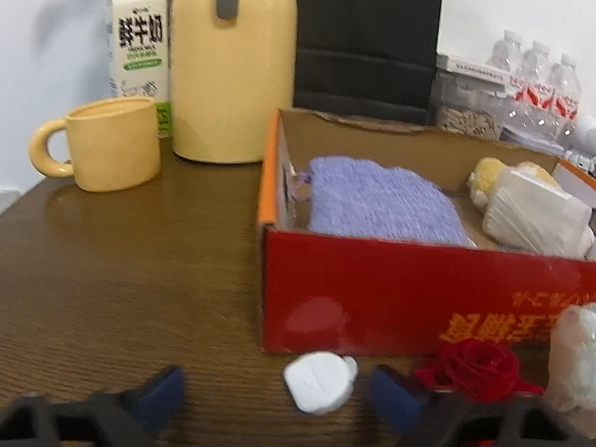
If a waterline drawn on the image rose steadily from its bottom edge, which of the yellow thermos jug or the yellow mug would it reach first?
the yellow mug
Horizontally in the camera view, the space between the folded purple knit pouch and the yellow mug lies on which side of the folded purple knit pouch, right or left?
left
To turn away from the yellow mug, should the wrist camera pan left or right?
right
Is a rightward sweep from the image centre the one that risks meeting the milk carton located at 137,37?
no
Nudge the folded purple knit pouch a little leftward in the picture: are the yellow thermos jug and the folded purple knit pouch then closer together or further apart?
closer together
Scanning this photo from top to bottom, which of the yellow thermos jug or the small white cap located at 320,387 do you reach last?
the small white cap
